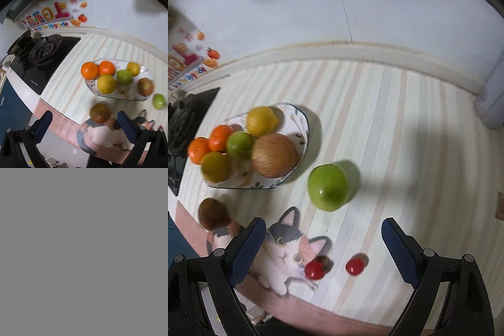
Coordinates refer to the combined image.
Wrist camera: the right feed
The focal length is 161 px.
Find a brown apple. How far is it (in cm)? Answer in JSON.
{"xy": [274, 156], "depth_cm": 20.4}
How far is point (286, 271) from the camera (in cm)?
22.9
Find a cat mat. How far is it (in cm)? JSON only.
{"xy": [285, 247], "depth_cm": 23.8}
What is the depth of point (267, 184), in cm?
24.3
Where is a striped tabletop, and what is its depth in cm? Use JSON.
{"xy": [414, 144], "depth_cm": 21.9}
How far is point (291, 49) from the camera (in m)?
0.293
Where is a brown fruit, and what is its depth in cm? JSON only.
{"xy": [213, 213], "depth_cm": 25.3}
